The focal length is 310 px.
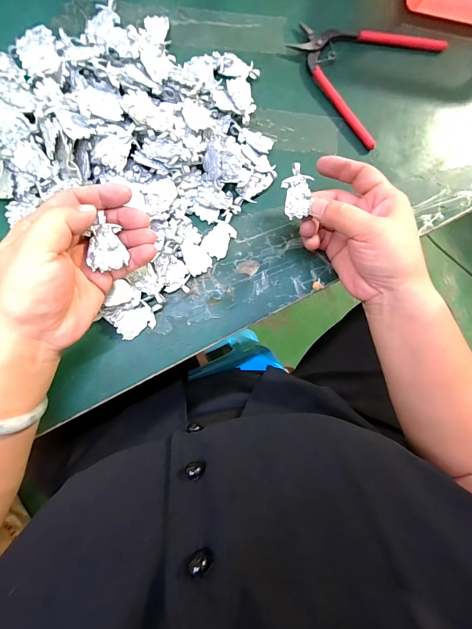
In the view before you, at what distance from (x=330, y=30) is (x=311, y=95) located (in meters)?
0.072

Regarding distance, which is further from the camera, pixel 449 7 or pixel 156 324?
pixel 449 7

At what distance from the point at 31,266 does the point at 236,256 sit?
16.7cm

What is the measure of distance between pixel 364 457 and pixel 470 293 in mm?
1262

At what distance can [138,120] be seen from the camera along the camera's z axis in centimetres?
25.9

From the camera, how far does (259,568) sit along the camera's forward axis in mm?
133

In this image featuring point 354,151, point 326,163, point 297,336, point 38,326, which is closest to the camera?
point 38,326

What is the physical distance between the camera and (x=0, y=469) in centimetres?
21.1

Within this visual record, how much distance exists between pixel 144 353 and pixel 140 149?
18.0 centimetres

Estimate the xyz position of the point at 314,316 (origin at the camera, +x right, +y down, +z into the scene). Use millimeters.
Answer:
(260, 8, 1034)

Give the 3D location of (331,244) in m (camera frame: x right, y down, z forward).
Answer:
(0.088, -0.064, 0.286)

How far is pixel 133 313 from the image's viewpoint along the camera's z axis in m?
0.271

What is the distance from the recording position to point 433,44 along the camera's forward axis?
1.133 ft

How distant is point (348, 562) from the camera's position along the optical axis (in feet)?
0.445

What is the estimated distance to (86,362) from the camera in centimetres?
26.8

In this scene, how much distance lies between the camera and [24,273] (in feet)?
0.585

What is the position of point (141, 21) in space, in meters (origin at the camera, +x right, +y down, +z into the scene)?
(-0.095, -0.295, 0.313)

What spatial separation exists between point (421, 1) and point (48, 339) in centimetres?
48.5

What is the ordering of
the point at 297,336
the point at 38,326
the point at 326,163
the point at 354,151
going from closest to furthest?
the point at 38,326 < the point at 326,163 < the point at 354,151 < the point at 297,336

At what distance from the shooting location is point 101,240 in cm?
22.8

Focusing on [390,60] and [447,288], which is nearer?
[390,60]

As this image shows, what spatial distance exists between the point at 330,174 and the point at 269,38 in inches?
7.24

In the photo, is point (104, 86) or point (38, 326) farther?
point (104, 86)
